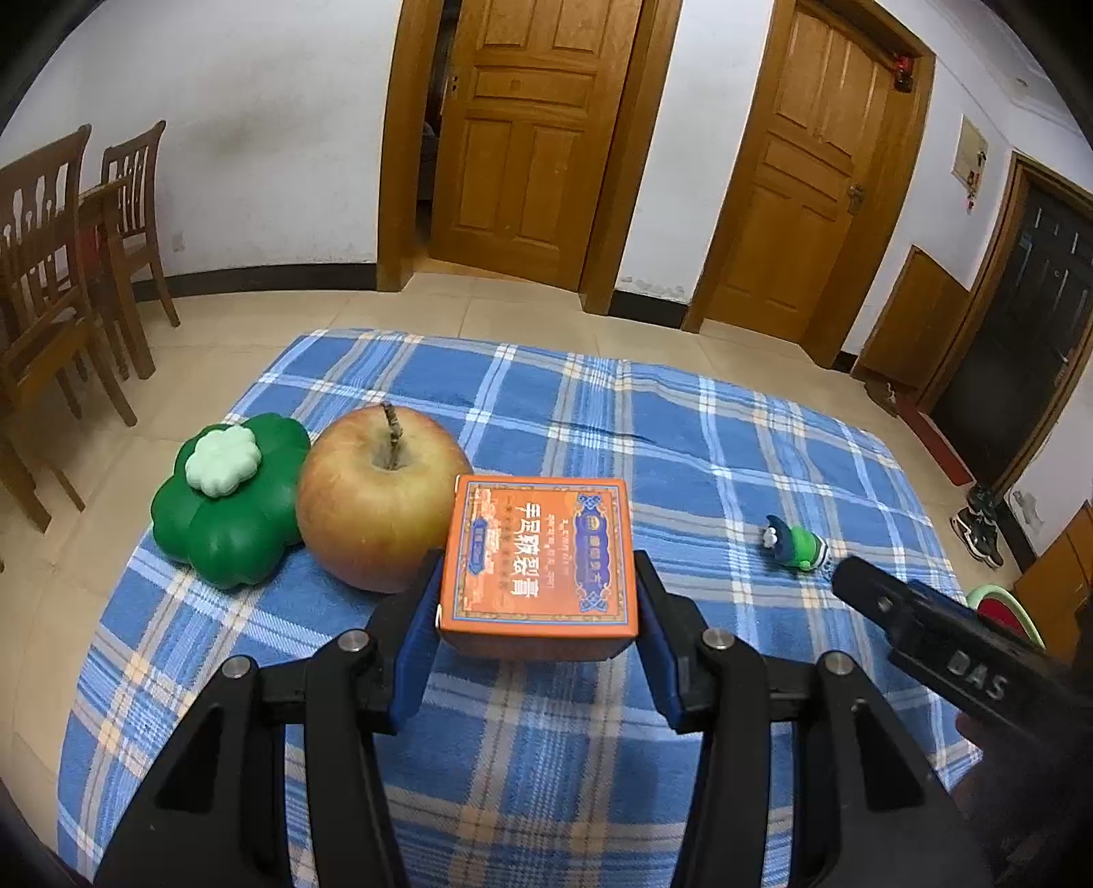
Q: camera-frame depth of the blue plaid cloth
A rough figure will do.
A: Roughly 25 cm.
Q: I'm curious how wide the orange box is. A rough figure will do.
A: Roughly 5 cm.
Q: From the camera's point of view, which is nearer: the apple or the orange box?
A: The orange box.
